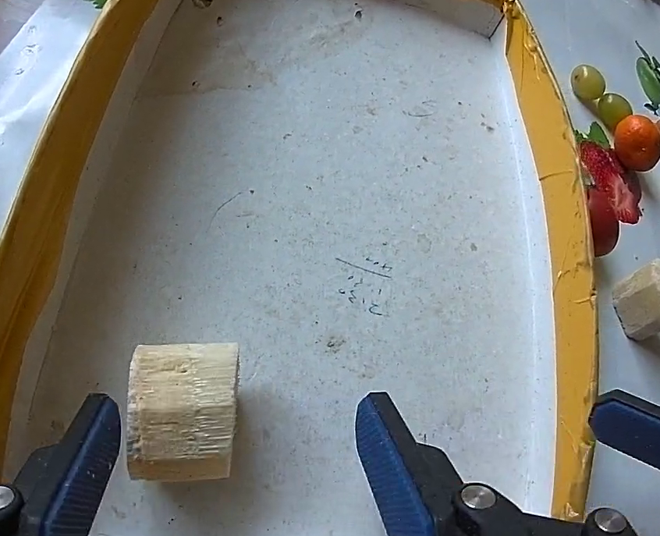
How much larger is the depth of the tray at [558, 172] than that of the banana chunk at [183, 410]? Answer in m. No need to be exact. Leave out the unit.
0.08
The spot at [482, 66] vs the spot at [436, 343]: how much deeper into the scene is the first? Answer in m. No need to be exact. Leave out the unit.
0.08
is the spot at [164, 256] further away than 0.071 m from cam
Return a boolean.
true
